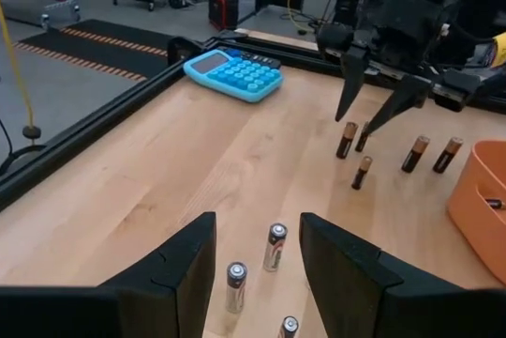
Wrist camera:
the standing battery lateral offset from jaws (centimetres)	right: 2.1
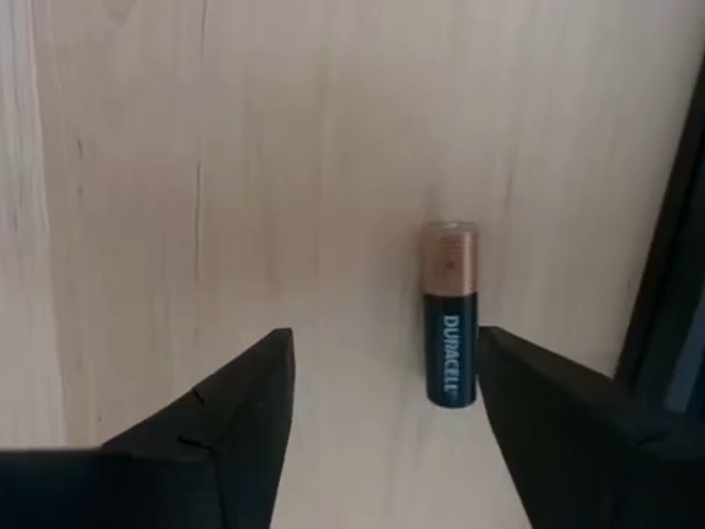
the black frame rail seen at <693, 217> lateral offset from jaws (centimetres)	right: 8.0
